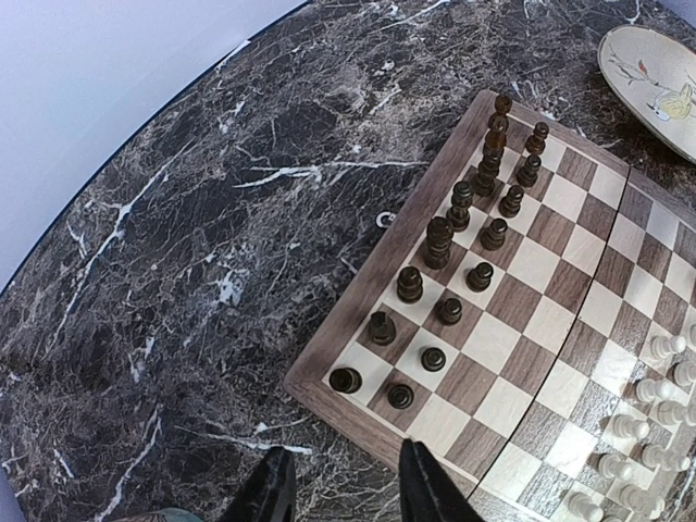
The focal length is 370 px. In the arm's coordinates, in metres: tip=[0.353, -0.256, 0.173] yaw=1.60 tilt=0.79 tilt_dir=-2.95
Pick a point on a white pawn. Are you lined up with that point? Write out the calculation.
White pawn: pixel (581, 505)
Spot straight below the gripper: (381, 423)
Error right in the image ≈ 0.127 m
Error up in the image ≈ -0.068 m
Image right, in the arm's axes = (cos(yaw), sin(yaw)) = (cos(1.60), sin(1.60)) = (-0.029, 1.000)
Image up, in the arm's axes = (-sin(yaw), cos(yaw)) = (-1.000, -0.029)
Move = error right × image right + error up × image up = 0.127 × (-0.029, 1.000) + (-0.068) × (-1.000, -0.029) = (0.064, 0.129) m
New position = tip + move = (0.353, -0.256) + (0.064, 0.129) = (0.417, -0.127) m
Length of the move = √(0.064² + 0.129²) = 0.144 m
Lined up (within 0.02 m)? 0.144 ≥ 0.02, so no
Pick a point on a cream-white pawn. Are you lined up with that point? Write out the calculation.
Cream-white pawn: pixel (626, 426)
Spot straight below the gripper: (381, 423)
Error right in the image ≈ 0.160 m
Error up in the image ≈ -0.022 m
Image right, in the arm's axes = (cos(yaw), sin(yaw)) = (cos(1.60), sin(1.60)) = (-0.029, 1.000)
Image up, in the arm's axes = (-sin(yaw), cos(yaw)) = (-1.000, -0.029)
Move = error right × image right + error up × image up = 0.160 × (-0.029, 1.000) + (-0.022) × (-1.000, -0.029) = (0.017, 0.161) m
New position = tip + move = (0.353, -0.256) + (0.017, 0.161) = (0.370, -0.095) m
Length of the move = √(0.017² + 0.161²) = 0.162 m
Lined up (within 0.02 m)? 0.162 ≥ 0.02, so no
